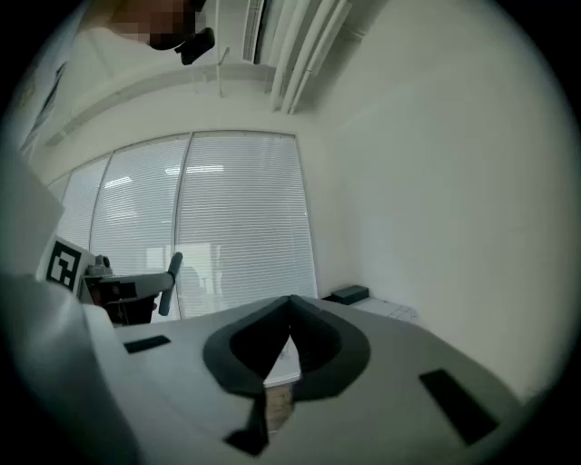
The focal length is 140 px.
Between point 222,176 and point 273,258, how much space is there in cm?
77.6

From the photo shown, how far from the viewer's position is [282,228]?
3.504 feet

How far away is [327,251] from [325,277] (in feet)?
0.696

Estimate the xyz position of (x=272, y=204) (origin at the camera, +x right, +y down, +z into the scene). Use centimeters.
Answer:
(-14.6, -20.9, 108.0)

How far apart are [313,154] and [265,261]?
3.556 ft

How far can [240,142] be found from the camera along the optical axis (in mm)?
1099

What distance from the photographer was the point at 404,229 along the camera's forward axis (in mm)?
605

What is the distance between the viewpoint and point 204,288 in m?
0.841

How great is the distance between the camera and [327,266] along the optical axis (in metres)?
1.064

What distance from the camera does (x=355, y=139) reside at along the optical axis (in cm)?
86.5

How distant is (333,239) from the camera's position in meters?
1.119

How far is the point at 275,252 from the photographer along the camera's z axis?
3.356 ft

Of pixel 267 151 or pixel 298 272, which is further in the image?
pixel 267 151

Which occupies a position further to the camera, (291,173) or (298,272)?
(291,173)

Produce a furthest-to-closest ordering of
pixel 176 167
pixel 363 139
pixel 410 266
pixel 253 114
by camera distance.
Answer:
pixel 253 114 → pixel 176 167 → pixel 363 139 → pixel 410 266

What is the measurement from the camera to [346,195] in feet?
3.457

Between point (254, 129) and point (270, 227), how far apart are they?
38.39 inches

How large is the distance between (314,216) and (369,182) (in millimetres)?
489

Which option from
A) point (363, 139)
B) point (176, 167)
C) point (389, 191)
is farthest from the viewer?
point (176, 167)

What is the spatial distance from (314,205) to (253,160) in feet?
2.180

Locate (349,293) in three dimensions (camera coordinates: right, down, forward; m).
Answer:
(0.391, 0.418, 0.823)

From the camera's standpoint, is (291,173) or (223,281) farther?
(291,173)

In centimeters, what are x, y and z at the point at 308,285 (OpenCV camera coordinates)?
(13.5, 43.2, 103.2)
